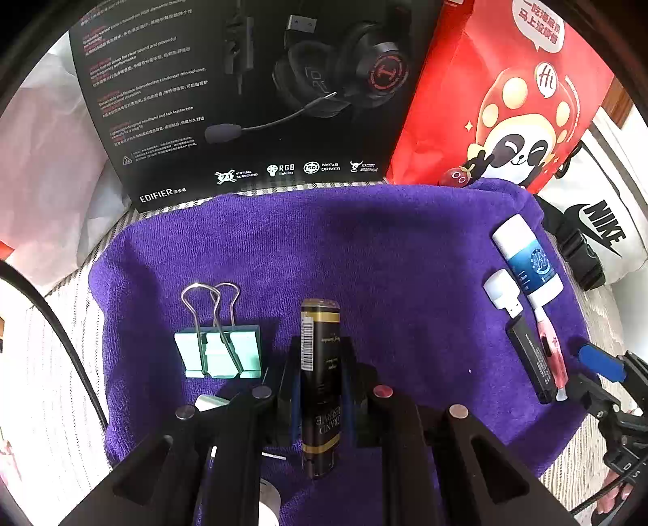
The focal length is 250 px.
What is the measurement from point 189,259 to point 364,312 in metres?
0.104

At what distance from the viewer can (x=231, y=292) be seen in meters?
0.135

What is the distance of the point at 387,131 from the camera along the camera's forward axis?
5.88 inches

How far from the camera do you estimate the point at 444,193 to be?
149 millimetres

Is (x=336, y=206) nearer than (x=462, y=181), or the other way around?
(x=336, y=206)

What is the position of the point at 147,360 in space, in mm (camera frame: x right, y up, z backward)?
(-88, -41, -99)

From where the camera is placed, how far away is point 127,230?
110 millimetres

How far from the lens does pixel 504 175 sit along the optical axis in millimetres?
168

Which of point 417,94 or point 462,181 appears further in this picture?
point 462,181

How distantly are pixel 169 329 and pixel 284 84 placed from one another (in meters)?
0.151

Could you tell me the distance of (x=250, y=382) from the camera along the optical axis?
11.6 centimetres

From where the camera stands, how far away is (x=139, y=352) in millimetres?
96

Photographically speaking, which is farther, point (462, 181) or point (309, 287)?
point (462, 181)

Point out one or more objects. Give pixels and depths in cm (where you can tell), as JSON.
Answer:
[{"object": "black-and-gold box", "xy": [320, 389], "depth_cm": 9.3}, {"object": "black headset box", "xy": [251, 101], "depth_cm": 11.1}, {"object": "white block", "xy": [209, 403]}, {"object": "mint binder clip", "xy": [219, 352], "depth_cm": 10.7}]

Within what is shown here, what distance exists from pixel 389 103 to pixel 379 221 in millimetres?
82

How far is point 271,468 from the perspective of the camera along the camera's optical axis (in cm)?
9.8

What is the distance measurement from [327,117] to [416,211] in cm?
8.5

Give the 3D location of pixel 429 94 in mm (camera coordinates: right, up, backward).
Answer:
(71, 120, -115)
